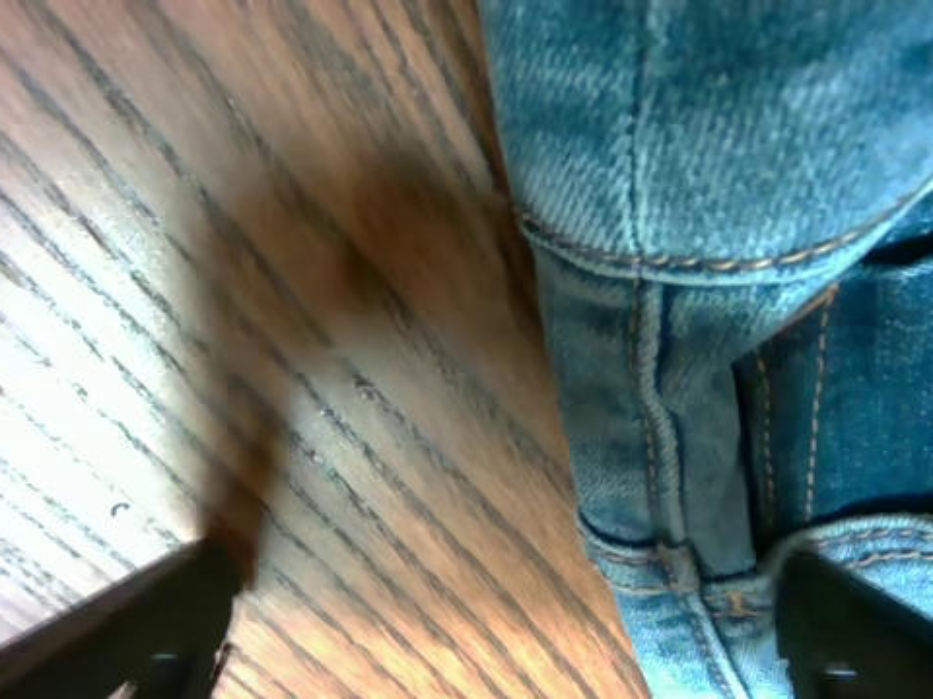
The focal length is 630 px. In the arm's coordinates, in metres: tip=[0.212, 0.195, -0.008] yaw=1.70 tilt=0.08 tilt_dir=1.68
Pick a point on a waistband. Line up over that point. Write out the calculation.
Waistband: at (702, 554)
Spot straight below the gripper: (502, 552)
Offset right in the picture ≈ 0.027 m
Offset up in the picture ≈ 0.009 m
Picture right, in the arm's axes = (cos(yaw), sin(yaw)) = (cos(1.70), sin(1.70)) = (-0.129, 0.992)
Picture up, in the arm's axes = (-sin(yaw), cos(yaw)) = (-0.992, -0.129)
Move = offset right · picture right + offset up · picture up = 0.027 · (-0.129, 0.992) + 0.009 · (-0.992, -0.129) = (-0.012, 0.026) m
New position = tip + move = (0.212, 0.195) + (-0.012, 0.026) = (0.200, 0.221) m
Length of the move = √((-0.012)² + 0.026²) = 0.029 m
Lined up to begin with (within 0.02 m)? 0.029 ≥ 0.02, so no
